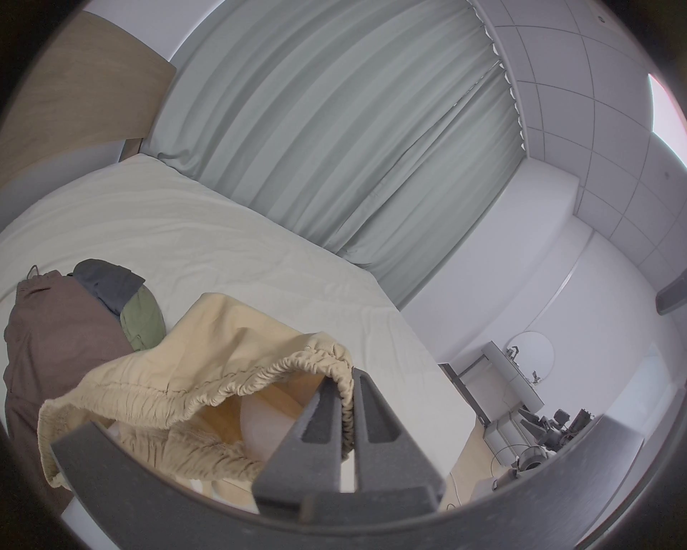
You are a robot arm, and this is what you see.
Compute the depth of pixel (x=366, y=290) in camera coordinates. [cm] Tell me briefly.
129.6 cm, roughly.
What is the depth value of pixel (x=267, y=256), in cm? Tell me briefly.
75.1 cm or so.
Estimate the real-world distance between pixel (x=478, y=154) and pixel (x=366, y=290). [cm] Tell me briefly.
About 166.5 cm, straight-line.
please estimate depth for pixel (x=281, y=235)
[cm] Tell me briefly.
Maybe 105.8 cm.
